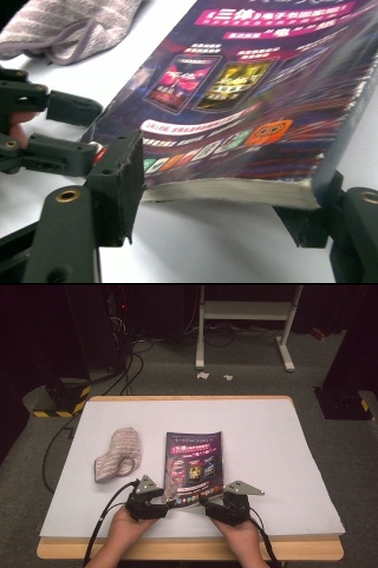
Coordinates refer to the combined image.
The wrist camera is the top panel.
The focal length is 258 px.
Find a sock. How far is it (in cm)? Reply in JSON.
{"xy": [65, 27], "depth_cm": 29.6}
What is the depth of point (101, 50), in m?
0.290
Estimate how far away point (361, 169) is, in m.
0.131
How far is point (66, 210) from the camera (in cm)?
6.4
